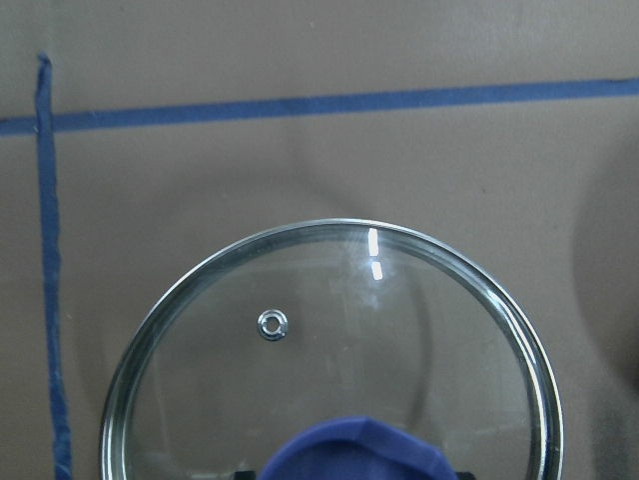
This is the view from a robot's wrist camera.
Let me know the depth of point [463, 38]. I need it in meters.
0.247 m.
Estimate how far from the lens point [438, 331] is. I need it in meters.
0.242 m.
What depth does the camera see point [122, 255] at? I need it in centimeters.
24.3 cm.
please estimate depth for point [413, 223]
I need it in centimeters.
24.6 cm.
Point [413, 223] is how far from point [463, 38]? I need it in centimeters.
10.2 cm.
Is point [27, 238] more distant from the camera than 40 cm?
No.
